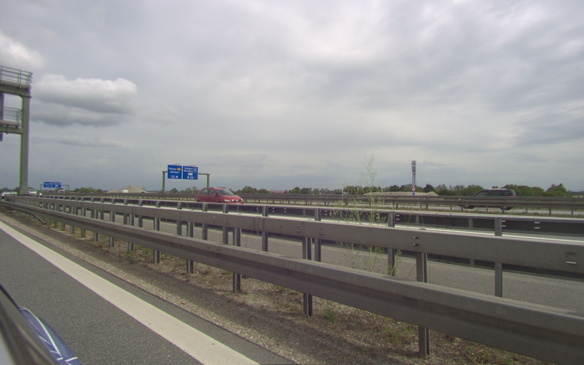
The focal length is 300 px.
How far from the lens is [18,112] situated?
22559 mm

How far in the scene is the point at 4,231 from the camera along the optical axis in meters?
10.8

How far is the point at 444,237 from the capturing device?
8919 millimetres

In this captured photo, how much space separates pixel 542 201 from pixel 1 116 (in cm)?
3573

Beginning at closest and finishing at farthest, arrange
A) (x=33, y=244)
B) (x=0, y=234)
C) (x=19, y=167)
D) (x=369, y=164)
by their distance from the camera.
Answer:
1. (x=369, y=164)
2. (x=33, y=244)
3. (x=0, y=234)
4. (x=19, y=167)

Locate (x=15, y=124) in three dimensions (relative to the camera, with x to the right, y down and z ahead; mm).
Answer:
(-20208, -4117, 22530)

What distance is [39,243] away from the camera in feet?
26.7

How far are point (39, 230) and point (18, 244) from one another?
154 inches

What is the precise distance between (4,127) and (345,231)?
2620cm

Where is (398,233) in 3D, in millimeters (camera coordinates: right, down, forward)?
(3522, 1613, 9619)

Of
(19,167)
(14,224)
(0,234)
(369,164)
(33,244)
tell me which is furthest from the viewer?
(19,167)

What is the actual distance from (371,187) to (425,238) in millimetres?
6077

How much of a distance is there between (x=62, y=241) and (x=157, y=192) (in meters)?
38.9

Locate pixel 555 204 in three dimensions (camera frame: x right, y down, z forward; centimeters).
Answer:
(1332, 112, 1508)

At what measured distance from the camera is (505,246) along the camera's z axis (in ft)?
24.6

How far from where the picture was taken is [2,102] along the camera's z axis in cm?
2294

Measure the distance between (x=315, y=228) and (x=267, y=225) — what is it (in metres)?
2.10

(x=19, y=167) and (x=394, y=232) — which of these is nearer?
(x=394, y=232)

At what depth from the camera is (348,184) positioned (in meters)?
4.22

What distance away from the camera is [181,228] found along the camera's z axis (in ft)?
38.4

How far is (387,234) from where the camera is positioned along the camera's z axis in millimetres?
9547

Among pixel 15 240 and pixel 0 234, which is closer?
pixel 15 240
